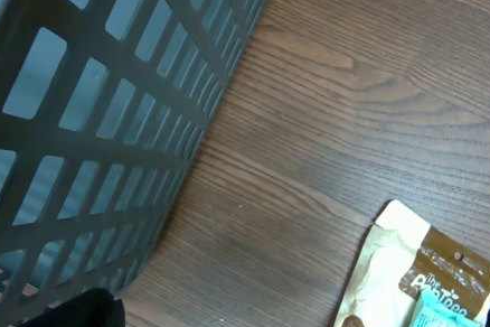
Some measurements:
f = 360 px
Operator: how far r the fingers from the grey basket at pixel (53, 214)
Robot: roughly 117 mm
